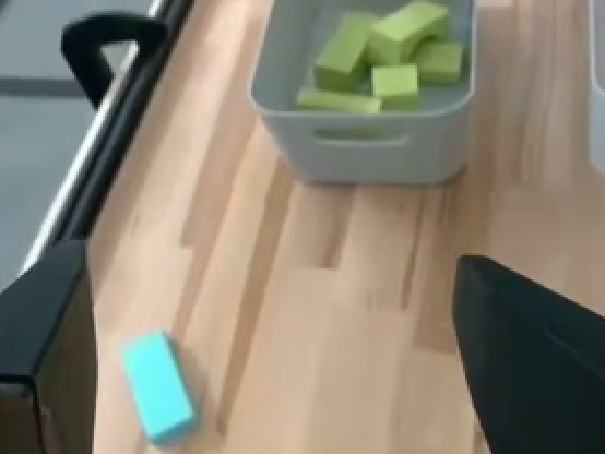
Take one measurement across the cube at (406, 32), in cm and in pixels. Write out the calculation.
True size ≈ 6.8 cm
Edges: (369, 55), (446, 9)
Size in the image = √((446 - 369)² + (55 - 9)²) = 90 px
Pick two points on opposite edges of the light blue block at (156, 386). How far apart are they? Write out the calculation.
True size ≈ 6.3 cm
Edges: (139, 340), (176, 438)
Size in the image = √((176 - 139)² + (438 - 340)²) = 105 px
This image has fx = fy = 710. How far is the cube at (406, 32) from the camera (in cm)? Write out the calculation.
Distance = focal length × true size / size in the image = 710 × 6.8 / 90 = 53.6 cm
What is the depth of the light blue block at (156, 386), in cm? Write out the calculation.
Distance = focal length × true size / size in the image = 710 × 6.3 / 105 = 42.6 cm
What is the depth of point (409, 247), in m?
0.443
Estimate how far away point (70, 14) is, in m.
2.185
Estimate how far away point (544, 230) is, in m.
0.429
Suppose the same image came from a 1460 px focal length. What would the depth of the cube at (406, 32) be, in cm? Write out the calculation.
Distance = focal length × true size / size in the image = 1460 × 6.8 / 90 = 110.3 cm
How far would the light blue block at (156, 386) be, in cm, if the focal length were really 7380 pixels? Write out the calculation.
Distance = focal length × true size / size in the image = 7380 × 6.3 / 105 = 442.8 cm
